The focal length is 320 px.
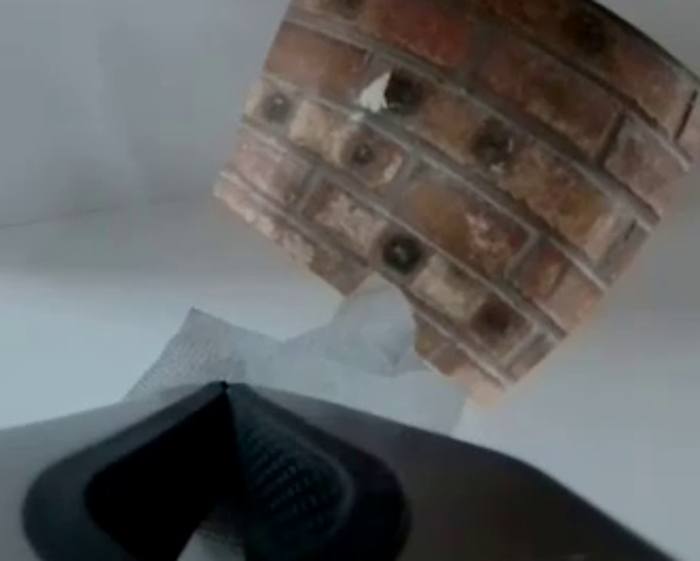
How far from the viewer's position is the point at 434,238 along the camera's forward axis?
0.933 ft

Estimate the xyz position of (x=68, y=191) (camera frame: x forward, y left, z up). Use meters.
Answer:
(0.113, 0.139, 0.042)

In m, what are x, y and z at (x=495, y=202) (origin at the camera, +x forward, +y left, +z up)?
(0.260, -0.119, 0.058)

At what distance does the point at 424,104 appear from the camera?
246 mm

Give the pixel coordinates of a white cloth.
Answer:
(292, 344)

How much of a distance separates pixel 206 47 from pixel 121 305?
0.146 metres

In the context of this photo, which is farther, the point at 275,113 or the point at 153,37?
the point at 275,113

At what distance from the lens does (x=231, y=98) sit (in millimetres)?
180

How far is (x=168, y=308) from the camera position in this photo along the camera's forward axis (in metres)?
0.130

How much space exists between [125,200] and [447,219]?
0.247m

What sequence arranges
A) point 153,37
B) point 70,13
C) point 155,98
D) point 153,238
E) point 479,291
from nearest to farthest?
point 70,13 → point 153,37 → point 155,98 → point 153,238 → point 479,291

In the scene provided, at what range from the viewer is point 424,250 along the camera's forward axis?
291mm

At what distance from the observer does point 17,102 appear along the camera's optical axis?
0.064 m

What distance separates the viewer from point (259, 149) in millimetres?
295

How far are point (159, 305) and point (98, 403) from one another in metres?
0.055

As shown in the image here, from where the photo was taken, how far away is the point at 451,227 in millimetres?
277

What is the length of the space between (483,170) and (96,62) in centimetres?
27.1

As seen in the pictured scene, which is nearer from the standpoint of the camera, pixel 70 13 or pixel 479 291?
pixel 70 13

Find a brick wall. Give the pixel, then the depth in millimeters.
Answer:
[459,172], 259 millimeters
